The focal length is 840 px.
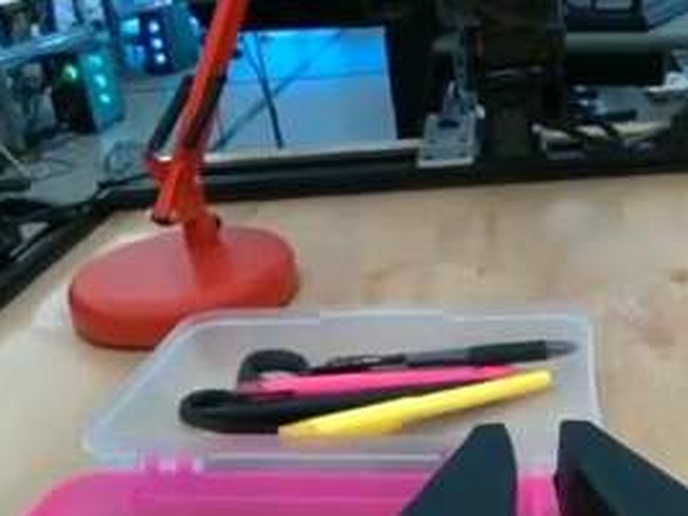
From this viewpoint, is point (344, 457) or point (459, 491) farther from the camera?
point (344, 457)

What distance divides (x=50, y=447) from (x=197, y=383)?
81mm

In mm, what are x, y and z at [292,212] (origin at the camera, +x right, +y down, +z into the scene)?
(-43, -39, 754)

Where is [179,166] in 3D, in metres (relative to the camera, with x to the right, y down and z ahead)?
(-0.107, -0.060, 0.575)

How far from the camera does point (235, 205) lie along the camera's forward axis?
2.622 ft

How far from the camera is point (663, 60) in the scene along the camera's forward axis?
101.1 cm

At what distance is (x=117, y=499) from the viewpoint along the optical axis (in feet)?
1.19

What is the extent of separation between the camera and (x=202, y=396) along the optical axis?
0.43m

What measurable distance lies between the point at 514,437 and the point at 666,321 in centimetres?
15.3

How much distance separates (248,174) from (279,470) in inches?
19.87

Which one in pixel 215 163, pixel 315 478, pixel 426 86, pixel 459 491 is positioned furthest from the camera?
pixel 426 86

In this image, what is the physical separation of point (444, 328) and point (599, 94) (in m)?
0.69

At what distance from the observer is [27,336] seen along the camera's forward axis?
58.3 centimetres

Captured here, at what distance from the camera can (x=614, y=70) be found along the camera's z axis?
102.7 cm

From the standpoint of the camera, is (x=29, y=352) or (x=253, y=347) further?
(x=29, y=352)

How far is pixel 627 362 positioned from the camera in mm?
441

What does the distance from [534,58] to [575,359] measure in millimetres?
359

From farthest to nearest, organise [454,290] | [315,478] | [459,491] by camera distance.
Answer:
1. [454,290]
2. [315,478]
3. [459,491]

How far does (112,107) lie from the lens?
4983mm

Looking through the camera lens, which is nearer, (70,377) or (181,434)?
(181,434)

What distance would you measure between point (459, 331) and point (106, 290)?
246mm

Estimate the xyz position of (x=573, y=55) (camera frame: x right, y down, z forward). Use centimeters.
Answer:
(28.6, -25.1, 102.0)

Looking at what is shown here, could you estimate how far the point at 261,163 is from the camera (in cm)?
84.9
